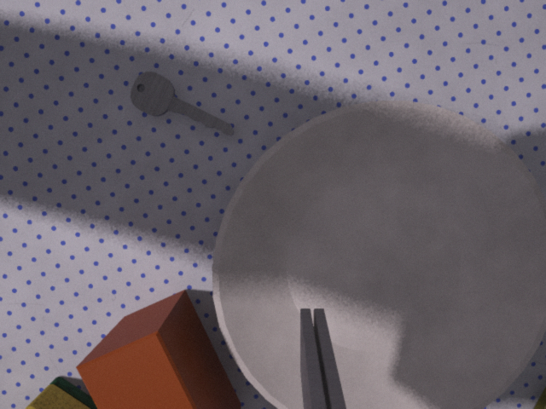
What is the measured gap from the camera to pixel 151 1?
180 millimetres

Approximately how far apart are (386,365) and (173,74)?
0.183 m

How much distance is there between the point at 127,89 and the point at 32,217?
0.081 metres

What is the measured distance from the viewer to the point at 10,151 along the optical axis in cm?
18.4

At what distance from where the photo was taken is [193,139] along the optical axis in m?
0.186

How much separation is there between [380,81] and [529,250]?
0.356 feet

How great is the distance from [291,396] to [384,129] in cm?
13.3

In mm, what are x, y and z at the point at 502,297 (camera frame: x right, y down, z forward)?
(114, 46, 183)

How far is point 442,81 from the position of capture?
0.613 feet

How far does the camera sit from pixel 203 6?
18.0cm

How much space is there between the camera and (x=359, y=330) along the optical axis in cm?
19.3

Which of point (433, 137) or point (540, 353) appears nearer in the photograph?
point (433, 137)

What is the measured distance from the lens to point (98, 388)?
0.142 metres

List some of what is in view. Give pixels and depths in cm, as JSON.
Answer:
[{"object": "plate", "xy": [386, 259], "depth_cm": 19.0}, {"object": "key", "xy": [165, 100], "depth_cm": 18.1}, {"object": "block", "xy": [158, 362], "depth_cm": 14.2}]

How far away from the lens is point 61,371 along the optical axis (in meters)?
0.195

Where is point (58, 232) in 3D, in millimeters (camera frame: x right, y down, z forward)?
(-109, 14, 188)

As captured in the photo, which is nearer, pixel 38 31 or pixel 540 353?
pixel 38 31
